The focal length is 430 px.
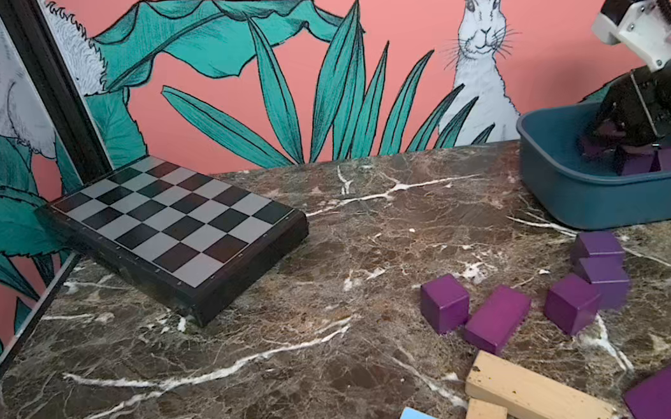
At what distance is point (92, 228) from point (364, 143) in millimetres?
350

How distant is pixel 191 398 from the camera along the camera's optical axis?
321 mm

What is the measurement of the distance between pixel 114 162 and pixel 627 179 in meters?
0.627

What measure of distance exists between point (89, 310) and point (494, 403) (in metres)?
0.358

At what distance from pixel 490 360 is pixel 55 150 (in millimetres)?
559

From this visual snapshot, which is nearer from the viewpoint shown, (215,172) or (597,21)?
(597,21)

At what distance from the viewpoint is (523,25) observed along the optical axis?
55.6cm

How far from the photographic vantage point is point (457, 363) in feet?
1.015

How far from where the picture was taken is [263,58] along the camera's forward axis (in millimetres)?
572

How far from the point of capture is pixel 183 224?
0.455 m

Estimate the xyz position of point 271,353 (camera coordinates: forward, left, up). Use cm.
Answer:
(34.3, 4.9, -10.7)

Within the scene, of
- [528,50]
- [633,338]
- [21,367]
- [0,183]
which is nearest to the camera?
[633,338]

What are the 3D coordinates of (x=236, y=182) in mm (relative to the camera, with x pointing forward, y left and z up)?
(574, 125, 32)

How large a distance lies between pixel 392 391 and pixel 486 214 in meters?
0.231

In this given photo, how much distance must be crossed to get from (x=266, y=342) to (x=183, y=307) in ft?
0.270

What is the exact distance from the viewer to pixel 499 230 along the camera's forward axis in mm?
430

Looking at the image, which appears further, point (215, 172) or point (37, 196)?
point (215, 172)

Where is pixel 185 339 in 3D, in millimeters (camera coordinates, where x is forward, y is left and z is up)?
(368, 122, -102)

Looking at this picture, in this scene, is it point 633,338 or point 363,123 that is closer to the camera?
point 633,338

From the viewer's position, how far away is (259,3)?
54.3cm

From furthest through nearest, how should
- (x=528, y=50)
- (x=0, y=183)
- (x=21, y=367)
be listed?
(x=528, y=50)
(x=0, y=183)
(x=21, y=367)

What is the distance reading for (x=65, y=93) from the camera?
1.857ft

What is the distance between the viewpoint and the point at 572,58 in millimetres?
576
